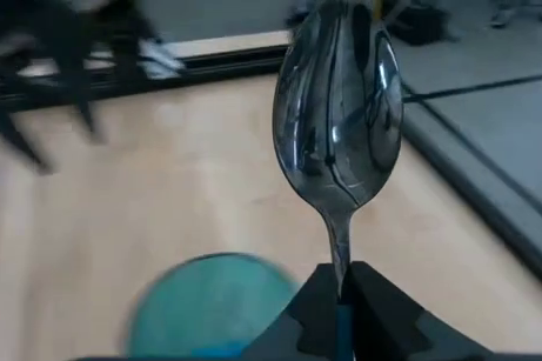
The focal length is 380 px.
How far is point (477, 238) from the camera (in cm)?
43.4
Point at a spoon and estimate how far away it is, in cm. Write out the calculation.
Location: (340, 118)
Edge pixels: (275, 148), (399, 148)
Size in the image = 399 − 275 = 124 px
Actual size ≈ 3.5 cm
Depth = focal length × actual size / size in the image = 380 × 3.5 / 124 = 10.7 cm
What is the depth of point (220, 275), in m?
0.210
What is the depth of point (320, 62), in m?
0.101
